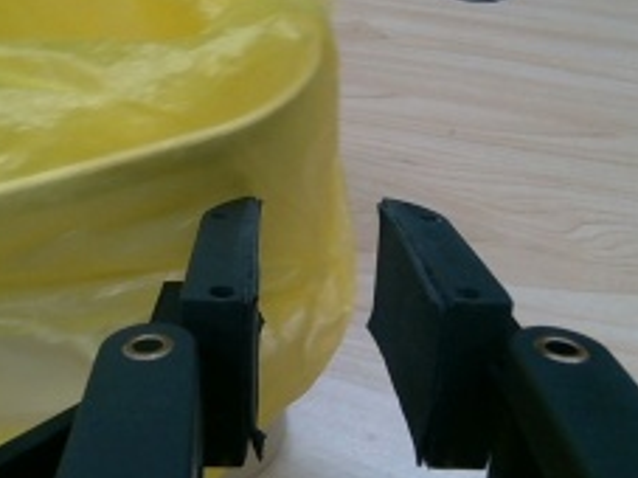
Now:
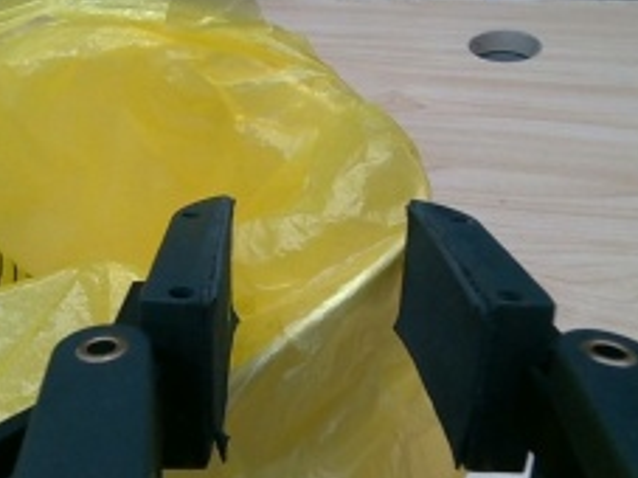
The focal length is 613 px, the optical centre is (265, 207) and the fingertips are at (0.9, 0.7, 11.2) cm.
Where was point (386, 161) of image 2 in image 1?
[293, 39]
